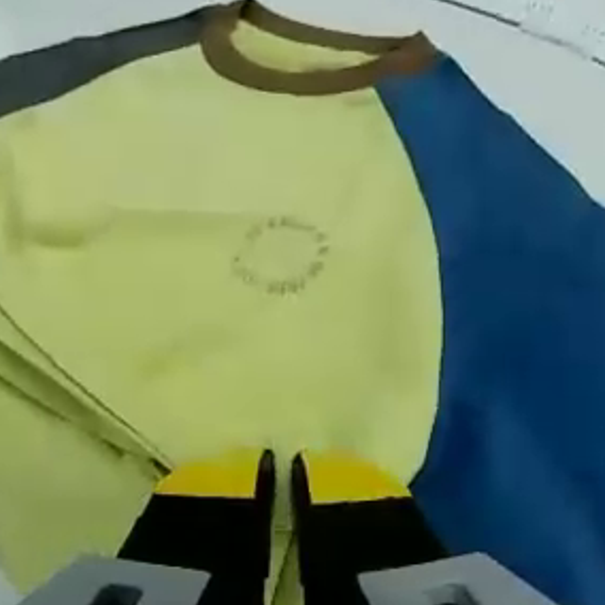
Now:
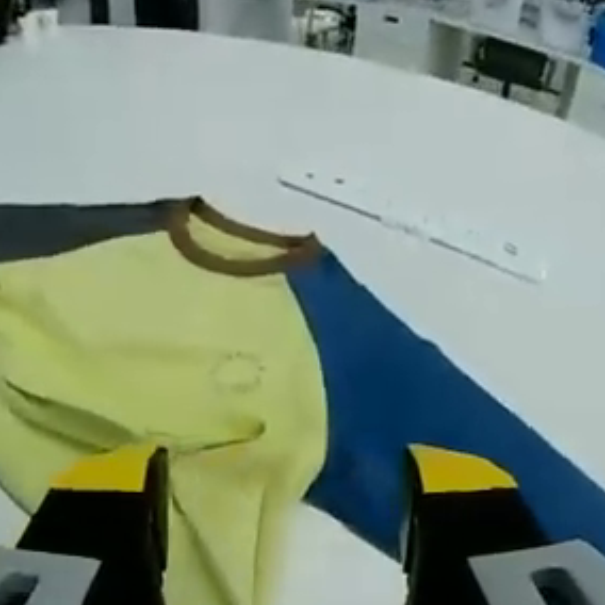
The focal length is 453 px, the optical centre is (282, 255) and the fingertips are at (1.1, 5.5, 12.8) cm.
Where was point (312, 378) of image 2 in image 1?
[416, 257]
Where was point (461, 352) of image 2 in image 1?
out of view
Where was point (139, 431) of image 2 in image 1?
[105, 366]
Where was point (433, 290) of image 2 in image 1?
out of view
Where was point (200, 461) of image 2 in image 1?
[201, 408]
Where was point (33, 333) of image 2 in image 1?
out of view
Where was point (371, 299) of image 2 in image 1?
[516, 128]
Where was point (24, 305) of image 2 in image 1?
out of view
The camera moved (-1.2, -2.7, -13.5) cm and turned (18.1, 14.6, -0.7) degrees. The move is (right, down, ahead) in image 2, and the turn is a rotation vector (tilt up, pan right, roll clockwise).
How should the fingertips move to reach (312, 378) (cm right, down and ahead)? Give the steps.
Match in image 1: (416, 257)
Lens distortion: too large to triangulate
Estimated depth ≈ 28.6 cm
Right of the camera = (x - centre x) · depth / focal length = (312 - 282) · 28.6 / 453 = 1.9 cm
Down from the camera = (y - centre y) · depth / focal length = (378 - 255) · 28.6 / 453 = 7.8 cm
Offset = (right, down, depth) - fingertips = (1.9, 7.8, 28.6) - (1.1, 5.5, 12.8) = (0.8, 2.3, 15.8) cm
Between the fingers? no
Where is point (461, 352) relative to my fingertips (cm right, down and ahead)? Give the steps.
Match in image 1: out of view, so can't triangulate
Estimated depth ≈ 31.1 cm
Right of the camera ≈ 13.2 cm
Down from the camera ≈ 7.2 cm
Offset = (right, down, depth) - fingertips = (13.2, 7.2, 31.1) - (1.1, 5.5, 12.8) = (12.1, 1.7, 18.3) cm
Between the fingers? no
